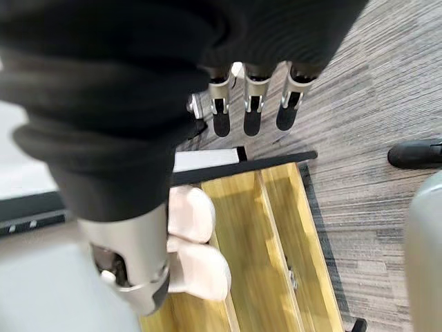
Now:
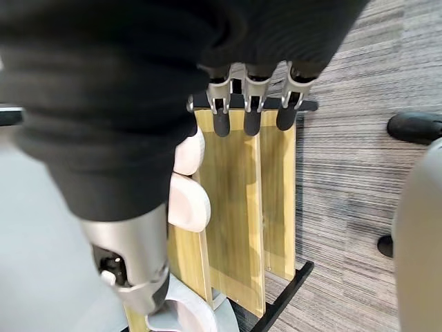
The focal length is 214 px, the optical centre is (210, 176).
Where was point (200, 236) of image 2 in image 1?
[226, 305]
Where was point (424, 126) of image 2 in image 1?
[423, 152]
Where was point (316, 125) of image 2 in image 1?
[321, 170]
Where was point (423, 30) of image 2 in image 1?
[389, 74]
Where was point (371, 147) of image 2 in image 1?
[380, 181]
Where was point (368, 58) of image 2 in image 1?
[349, 106]
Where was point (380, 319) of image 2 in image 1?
out of view
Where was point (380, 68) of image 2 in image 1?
[363, 111]
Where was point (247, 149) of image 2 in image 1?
[258, 206]
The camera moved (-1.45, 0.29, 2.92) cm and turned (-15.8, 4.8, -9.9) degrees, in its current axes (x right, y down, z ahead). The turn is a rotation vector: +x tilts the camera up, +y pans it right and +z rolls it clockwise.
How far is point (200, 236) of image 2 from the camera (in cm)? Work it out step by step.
Same point in image 1: (226, 305)
Lens distortion: small
With the camera's turn undone = (226, 305) rotated by (15.8, -4.8, 9.9) degrees = (192, 234)
Shift in x = 192 - 200 = -8 px, too small to triangulate
Estimated depth ≈ 36.6 cm
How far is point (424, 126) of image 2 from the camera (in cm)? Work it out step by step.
Same point in image 1: (423, 152)
Lens distortion: small
With the camera's turn undone = (423, 152) rotated by (15.8, -4.8, 9.9) degrees = (404, 129)
Shift in x = 404 - 424 = -20 px
Pixels from centre = 404 - 210 = 194 px
Depth = (focal length × move right - pixels from centre × move ahead) / shift = (214 × (-1.45) - 194 × 2.92) / (-20) = (-310.3 - 566.48) / (-20) = -876.78 / (-20) = 43.8 cm
